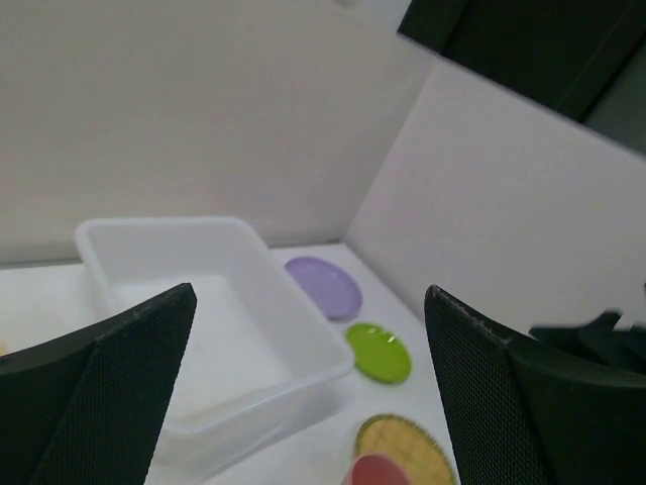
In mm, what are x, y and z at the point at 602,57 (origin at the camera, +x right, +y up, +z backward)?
(872, 590, -1225)

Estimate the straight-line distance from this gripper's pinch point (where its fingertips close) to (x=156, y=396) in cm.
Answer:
6.1

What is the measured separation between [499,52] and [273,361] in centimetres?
132.6

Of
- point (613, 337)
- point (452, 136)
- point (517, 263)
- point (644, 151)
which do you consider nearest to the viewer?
point (613, 337)

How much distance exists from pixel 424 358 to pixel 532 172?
17.97 inches

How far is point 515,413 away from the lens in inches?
3.04

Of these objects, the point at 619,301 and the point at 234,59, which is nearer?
the point at 234,59

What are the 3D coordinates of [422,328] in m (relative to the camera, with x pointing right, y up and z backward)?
(0.245, -0.203, -0.975)

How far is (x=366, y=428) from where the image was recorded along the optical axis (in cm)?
64.1

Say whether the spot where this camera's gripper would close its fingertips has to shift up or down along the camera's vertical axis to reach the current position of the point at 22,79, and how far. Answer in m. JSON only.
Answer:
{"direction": "up", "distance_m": 0.233}

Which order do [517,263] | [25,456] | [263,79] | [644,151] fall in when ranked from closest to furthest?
1. [25,456]
2. [263,79]
3. [517,263]
4. [644,151]

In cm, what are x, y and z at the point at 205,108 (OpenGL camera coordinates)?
(-20.2, 23.7, -67.9)

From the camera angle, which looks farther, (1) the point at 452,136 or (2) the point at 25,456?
(1) the point at 452,136

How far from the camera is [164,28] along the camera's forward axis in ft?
1.852

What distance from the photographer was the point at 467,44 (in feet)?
4.736

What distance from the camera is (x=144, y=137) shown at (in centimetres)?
65.1

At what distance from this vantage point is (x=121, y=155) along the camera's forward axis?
647mm

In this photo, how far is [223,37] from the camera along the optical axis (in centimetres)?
62.0

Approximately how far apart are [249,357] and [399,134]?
2.238 feet

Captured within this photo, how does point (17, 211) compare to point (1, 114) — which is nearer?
point (1, 114)

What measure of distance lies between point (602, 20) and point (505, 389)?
157.2 cm

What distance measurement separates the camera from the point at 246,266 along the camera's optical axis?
76.9 cm

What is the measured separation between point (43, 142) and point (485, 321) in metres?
0.667

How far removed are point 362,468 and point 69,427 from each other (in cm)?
47.6

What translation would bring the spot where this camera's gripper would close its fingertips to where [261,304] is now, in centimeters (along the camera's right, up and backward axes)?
(-10.7, -9.2, -58.7)

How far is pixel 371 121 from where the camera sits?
3.108 feet

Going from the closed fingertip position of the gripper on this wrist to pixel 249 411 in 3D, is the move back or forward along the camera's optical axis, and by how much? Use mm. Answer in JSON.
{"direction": "forward", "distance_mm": 309}
